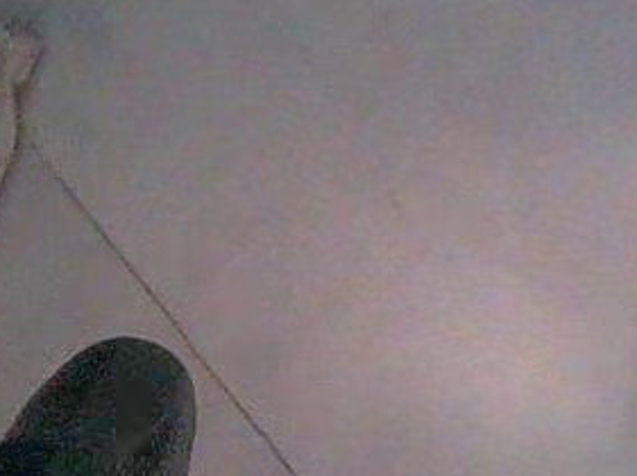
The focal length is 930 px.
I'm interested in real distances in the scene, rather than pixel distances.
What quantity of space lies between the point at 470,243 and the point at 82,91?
292 mm

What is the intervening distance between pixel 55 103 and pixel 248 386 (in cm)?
24.0

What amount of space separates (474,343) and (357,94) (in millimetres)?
181

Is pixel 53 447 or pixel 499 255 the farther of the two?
pixel 499 255

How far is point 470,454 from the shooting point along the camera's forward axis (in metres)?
0.60

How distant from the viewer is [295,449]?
0.63 meters

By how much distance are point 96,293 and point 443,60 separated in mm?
290

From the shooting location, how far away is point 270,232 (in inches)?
25.02

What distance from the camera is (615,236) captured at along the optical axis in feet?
1.89

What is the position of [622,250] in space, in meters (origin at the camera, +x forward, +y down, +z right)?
(0.575, 0.007, 0.193)

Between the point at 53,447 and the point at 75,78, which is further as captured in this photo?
the point at 75,78

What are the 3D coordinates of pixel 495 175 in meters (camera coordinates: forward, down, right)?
(0.596, -0.040, 0.114)

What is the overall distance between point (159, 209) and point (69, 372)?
0.57 metres

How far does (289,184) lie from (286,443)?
175mm

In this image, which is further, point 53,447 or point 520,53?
point 520,53

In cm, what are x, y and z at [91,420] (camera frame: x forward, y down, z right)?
(7.9, 1.6, -1.9)

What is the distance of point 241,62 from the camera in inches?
25.37

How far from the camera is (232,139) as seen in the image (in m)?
0.65

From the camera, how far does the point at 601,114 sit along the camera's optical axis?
0.58 m

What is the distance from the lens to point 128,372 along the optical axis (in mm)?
92

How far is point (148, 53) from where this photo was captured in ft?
2.18
